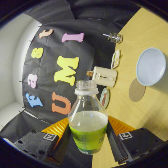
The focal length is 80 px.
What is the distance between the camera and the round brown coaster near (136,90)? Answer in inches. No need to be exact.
About 10 in
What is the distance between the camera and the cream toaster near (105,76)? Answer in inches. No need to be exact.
About 18 in
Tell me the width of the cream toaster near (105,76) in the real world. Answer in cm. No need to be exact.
About 16 cm
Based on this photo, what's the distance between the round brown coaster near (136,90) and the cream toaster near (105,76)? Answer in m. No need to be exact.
About 0.25 m
